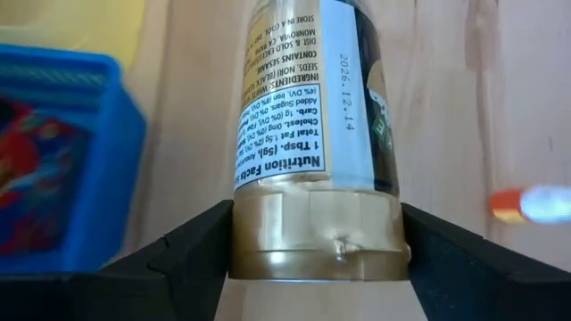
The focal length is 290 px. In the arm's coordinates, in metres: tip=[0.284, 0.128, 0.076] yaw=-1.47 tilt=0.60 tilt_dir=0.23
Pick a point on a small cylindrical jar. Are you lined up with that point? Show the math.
Small cylindrical jar: at (314, 152)
Going straight down, the gripper lands at: (314, 214)
Gap right in the image ≈ 0.001 m
Gap up in the image ≈ 0.016 m
Image right, in the arm's axes = (cos(yaw), sin(yaw)) = (cos(-1.47), sin(-1.47)) = (0.101, -0.995)
Image up, in the arm's axes = (-sin(yaw), cos(yaw)) = (0.995, 0.101)
Move = gap right × image right + gap up × image up = 0.001 × (0.101, -0.995) + 0.016 × (0.995, 0.101) = (0.016, 0.001) m
Target = tip + move = (0.284, 0.128) + (0.016, 0.001) = (0.300, 0.129) m
Length of the move = √(0.016² + 0.001²) = 0.016 m
Lined up (within 0.02 m)? 0.016 < 0.02, so yes
